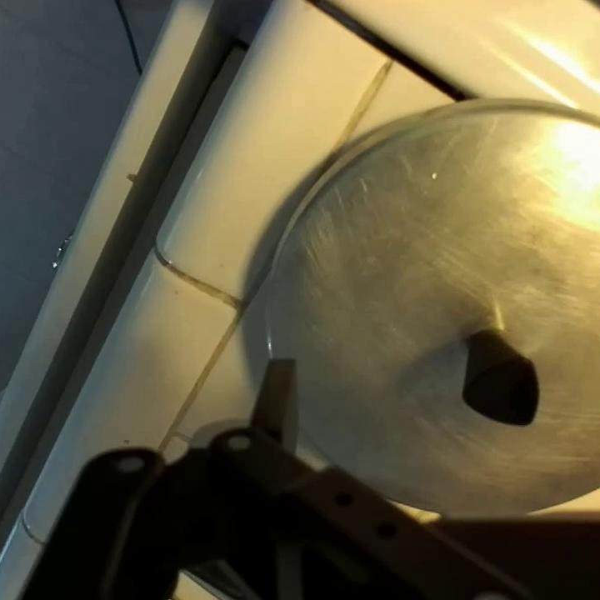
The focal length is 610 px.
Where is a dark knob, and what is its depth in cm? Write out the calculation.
Position in the image: (502, 392)
Edge pixels: (498, 421), (505, 341)
Size in pixels = √((505 − 498)² + (421 − 341)²) = 80 px
Physical size ≈ 2.5 cm
Depth = focal length × physical size / size in pixels = 610 × 2.5 / 80 = 19.1 cm
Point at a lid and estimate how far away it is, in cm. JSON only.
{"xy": [395, 250], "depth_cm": 19.7}
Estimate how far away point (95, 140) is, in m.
1.17
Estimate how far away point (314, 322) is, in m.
0.21
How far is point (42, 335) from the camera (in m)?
0.31
